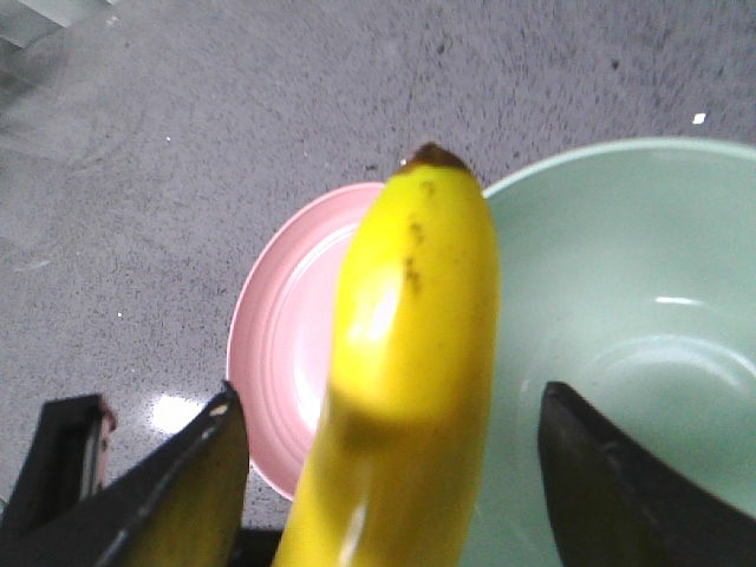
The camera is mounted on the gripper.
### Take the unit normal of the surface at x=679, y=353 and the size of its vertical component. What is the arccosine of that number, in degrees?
18

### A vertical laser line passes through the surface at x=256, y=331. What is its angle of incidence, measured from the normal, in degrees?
40

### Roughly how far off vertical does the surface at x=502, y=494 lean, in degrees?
43

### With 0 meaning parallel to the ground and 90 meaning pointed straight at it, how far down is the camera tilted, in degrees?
48

